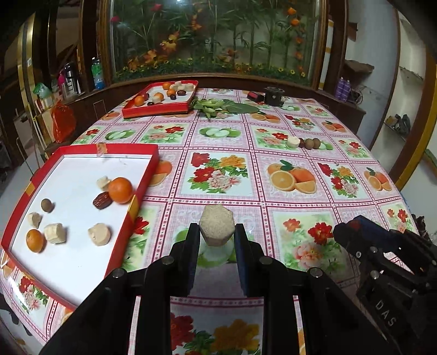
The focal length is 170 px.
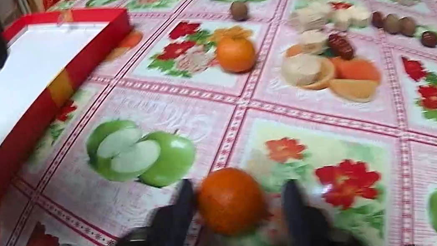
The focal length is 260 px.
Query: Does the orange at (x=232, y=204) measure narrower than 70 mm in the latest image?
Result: Yes
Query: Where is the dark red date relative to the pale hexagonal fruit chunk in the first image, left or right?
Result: Left
